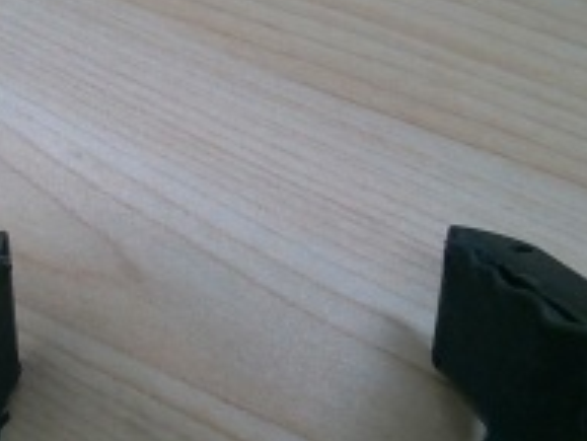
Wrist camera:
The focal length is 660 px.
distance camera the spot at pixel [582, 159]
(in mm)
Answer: 141 mm.
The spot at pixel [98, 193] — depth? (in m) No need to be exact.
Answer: 0.12 m.
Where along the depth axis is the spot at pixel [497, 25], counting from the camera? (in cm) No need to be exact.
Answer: 16 cm.
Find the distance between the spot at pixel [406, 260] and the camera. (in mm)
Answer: 123 mm.
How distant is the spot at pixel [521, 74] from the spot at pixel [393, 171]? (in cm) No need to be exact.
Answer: 4 cm.
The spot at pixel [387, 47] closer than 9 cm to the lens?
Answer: No.
